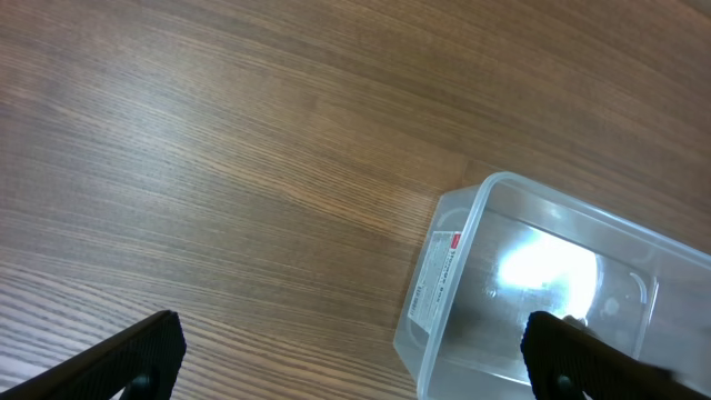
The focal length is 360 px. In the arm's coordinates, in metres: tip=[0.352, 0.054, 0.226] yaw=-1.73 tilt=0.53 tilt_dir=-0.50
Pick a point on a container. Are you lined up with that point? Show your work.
Container: pixel (529, 251)
Going straight down, the gripper lands at: (303, 248)
Gap right in the image ≈ 0.237 m
Gap up in the image ≈ -0.005 m
Image right, in the arm's axes = (cos(yaw), sin(yaw)) = (cos(-1.73), sin(-1.73)) = (-0.159, -0.987)
Image up, in the arm's axes = (-sin(yaw), cos(yaw)) = (0.987, -0.159)
Move = gap right * image right + gap up * image up = 0.237 * (-0.159, -0.987) + (-0.005) * (0.987, -0.159) = (-0.043, -0.233) m
Goal = tip + move = (0.352, 0.054) + (-0.043, -0.233) = (0.309, -0.179) m
Distance to move = sqrt((-0.043)^2 + (-0.233)^2) = 0.237 m
Lined up (within 0.02 m)? 0.237 >= 0.02, so no
